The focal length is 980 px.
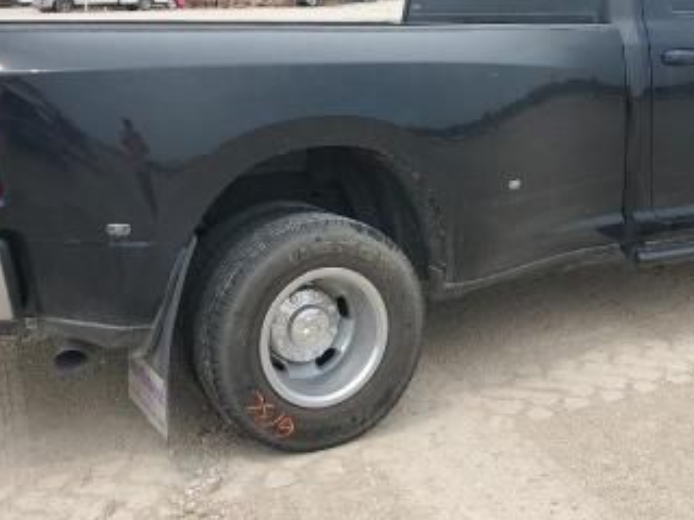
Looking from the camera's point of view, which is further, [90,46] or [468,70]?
[468,70]

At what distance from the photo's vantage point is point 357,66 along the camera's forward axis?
10.4 ft

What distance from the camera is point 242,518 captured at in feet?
9.86

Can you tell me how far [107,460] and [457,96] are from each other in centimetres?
169

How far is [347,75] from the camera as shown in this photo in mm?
3157

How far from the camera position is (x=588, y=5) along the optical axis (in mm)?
3926

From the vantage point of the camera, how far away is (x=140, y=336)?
3.08 meters

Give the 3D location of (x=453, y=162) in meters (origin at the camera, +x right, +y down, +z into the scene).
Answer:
(0.37, -0.34, 3.40)

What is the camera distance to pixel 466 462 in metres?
3.26

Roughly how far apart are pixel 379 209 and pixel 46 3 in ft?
177

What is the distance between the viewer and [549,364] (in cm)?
400

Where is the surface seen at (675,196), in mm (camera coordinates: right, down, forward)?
(1360, -259, 3960)

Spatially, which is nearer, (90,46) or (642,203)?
(90,46)

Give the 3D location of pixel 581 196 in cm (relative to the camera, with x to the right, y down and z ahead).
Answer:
(91, -24, 375)

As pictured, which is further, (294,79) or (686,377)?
(686,377)

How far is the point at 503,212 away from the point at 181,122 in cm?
127

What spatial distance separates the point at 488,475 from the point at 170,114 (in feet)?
4.91

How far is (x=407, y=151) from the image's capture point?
10.9ft

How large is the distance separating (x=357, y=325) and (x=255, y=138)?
2.49 feet

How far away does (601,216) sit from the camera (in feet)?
12.6

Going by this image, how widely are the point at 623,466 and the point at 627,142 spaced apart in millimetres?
1297
